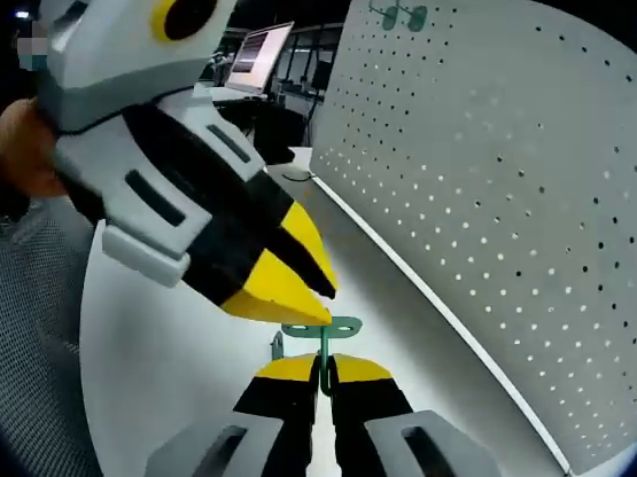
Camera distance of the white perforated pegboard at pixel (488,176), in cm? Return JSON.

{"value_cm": 18.6}

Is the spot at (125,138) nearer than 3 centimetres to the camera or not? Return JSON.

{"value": false}

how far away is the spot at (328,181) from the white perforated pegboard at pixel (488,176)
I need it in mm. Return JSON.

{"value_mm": 276}

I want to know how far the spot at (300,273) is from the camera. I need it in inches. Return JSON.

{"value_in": 4.5}

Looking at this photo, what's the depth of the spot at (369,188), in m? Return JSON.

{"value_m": 0.336}

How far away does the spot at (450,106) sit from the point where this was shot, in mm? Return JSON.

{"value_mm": 202}

